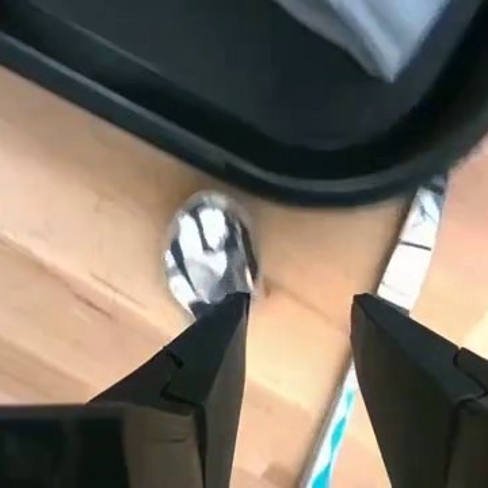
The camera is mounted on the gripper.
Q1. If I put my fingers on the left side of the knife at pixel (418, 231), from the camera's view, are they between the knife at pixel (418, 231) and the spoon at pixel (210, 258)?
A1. Yes.

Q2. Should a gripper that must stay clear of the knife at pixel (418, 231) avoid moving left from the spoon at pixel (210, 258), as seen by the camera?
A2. No.

